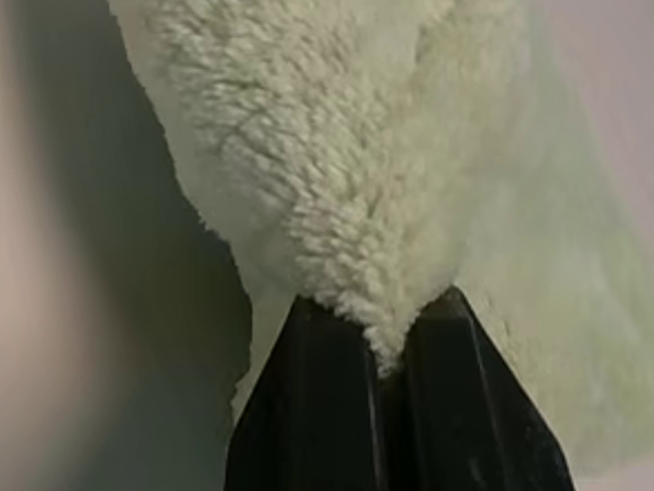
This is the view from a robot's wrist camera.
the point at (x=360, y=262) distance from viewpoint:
4.0 inches
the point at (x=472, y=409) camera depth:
3.4 inches
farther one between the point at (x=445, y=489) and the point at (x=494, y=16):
The point at (x=494, y=16)
